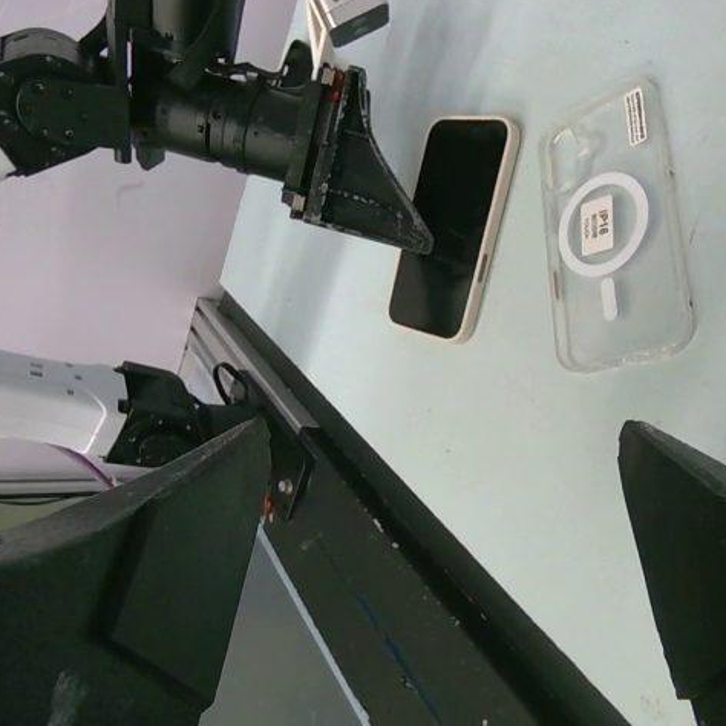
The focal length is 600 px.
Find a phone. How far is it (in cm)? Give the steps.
Location: (470, 150)
Endpoints: (427, 333), (479, 117)
Size in pixels = sqrt((479 - 427)**2 + (333 - 117)**2) = 222 px
Actual size ~ 14.9 cm
Distance from the camera = focal length * actual size / size in pixels = 600 * 14.9 / 222 = 40.3 cm
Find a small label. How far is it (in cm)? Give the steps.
Location: (598, 212)
Endpoints: (597, 199), (597, 253)
Size in pixels = 253 - 199 = 54 px
Actual size ~ 3.0 cm
Distance from the camera = focal length * actual size / size in pixels = 600 * 3.0 / 54 = 33.3 cm
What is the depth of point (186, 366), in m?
0.83
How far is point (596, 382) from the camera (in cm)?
31.9
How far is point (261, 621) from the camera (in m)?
0.57
